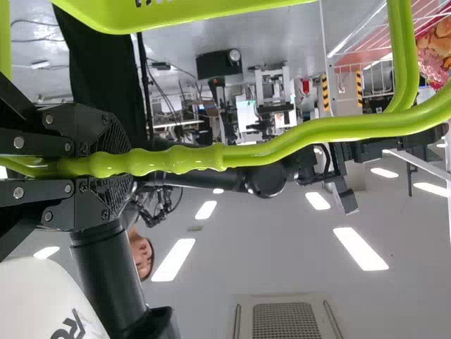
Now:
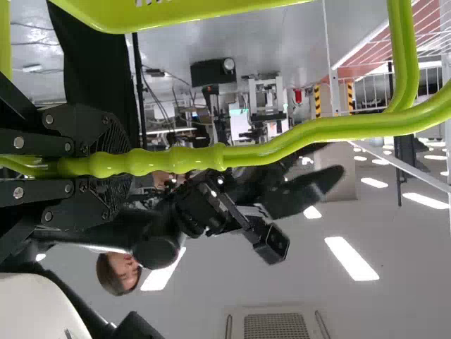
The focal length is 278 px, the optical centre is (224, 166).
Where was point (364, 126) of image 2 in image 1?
moved
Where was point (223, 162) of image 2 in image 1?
moved
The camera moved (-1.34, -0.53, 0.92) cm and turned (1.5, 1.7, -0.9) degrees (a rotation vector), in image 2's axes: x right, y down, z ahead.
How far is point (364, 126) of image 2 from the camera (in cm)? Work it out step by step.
In image 1: it moved, so can't triangulate
Estimated depth ≈ 13.0 cm
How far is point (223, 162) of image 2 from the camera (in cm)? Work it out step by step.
In image 1: it moved, so can't triangulate
Estimated depth ≈ 14.3 cm
